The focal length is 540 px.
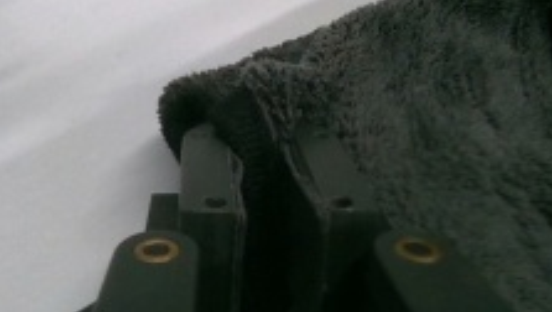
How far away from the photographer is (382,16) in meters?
0.139

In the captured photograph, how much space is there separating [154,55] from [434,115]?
2.91 inches

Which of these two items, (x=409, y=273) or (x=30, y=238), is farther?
(x=30, y=238)

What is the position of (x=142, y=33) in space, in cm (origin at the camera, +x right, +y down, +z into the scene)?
(-3.8, -3.4, 14.7)

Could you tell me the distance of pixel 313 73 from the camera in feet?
0.353

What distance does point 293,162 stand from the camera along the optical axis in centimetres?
9.0

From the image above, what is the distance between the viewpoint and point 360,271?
0.077 meters

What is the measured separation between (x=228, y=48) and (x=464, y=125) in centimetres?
6.6

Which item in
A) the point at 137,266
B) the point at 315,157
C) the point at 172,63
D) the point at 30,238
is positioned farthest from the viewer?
the point at 172,63

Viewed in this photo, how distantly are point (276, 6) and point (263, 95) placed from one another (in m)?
0.082

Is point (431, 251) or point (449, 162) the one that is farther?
point (449, 162)

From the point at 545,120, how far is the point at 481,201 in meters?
0.040

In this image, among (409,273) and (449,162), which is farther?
(449,162)

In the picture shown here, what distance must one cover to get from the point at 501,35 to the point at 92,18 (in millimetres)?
113

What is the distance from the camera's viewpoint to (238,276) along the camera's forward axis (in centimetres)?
8.0

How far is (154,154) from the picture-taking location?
0.132 metres

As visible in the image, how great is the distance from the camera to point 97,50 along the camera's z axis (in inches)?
5.47

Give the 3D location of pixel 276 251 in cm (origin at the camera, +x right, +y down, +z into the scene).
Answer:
(0.0, 1.6, 9.3)

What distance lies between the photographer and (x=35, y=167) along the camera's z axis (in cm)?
12.0

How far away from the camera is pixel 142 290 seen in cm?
6.2

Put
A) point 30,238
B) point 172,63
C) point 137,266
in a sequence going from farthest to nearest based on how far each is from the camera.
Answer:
1. point 172,63
2. point 30,238
3. point 137,266

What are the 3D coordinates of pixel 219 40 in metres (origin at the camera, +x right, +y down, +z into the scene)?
(-0.017, -0.034, 0.155)
